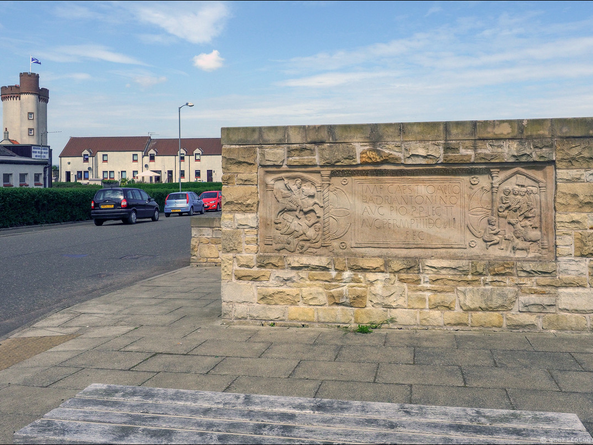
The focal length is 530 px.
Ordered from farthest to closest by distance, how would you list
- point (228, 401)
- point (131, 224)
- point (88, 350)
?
point (131, 224) > point (88, 350) > point (228, 401)

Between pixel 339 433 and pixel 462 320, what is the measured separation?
137 inches

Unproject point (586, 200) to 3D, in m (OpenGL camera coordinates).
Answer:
(3.24, 0.25, -5.94)

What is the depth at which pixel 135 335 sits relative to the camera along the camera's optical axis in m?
6.13

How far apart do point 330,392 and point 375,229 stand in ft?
8.71

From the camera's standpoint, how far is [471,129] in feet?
20.0

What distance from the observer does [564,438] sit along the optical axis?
301cm

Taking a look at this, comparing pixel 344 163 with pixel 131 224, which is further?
pixel 131 224

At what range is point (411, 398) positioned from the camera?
13.3ft

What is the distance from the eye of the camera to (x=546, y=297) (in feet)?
19.7

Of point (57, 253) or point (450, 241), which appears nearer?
point (450, 241)

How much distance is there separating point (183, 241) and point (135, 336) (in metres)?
12.1

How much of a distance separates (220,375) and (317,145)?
3028mm

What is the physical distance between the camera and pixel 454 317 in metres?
6.15

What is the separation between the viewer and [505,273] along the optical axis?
6.10m

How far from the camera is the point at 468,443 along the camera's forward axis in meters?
2.93

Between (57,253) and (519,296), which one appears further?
(57,253)

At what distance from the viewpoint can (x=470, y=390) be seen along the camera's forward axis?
4218 mm

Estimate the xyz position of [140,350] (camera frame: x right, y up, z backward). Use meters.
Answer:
(-1.61, -1.32, -5.51)

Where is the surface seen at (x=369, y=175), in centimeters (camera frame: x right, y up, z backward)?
(88, 57, -643)

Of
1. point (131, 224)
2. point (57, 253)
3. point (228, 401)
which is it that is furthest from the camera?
point (131, 224)

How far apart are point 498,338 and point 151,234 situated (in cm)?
1608

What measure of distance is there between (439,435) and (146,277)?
8609mm
